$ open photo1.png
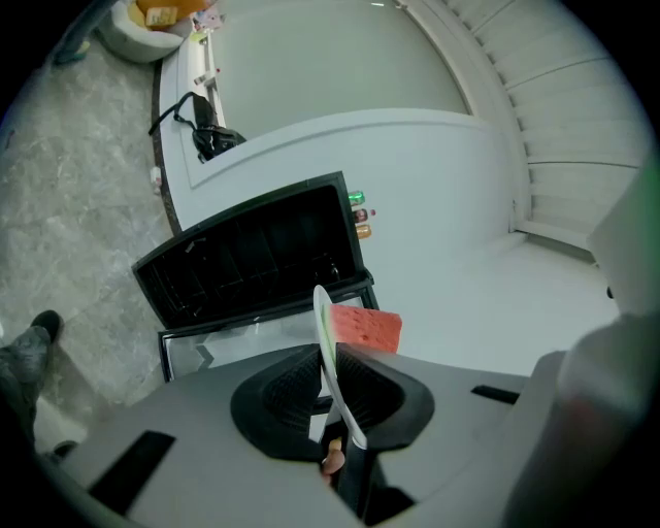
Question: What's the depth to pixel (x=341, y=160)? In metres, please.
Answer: 0.755 m

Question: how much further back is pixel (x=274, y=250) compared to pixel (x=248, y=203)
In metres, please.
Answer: 0.349 m

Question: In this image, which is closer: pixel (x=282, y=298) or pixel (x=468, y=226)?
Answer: Pixel (x=282, y=298)

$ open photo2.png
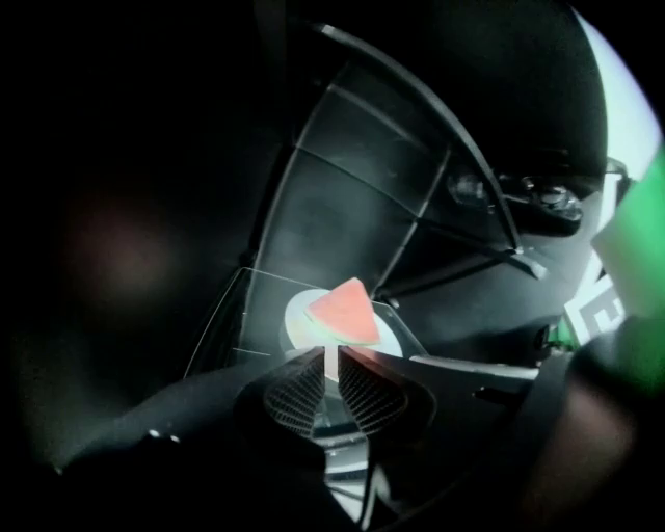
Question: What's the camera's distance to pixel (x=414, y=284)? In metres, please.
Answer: 0.295 m

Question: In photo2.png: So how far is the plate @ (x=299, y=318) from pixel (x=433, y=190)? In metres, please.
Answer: 0.358 m

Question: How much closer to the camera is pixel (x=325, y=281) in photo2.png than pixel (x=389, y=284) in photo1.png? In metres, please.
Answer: 0.562 m

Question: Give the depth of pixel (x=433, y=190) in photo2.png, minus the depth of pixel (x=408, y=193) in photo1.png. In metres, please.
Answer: -0.516 m

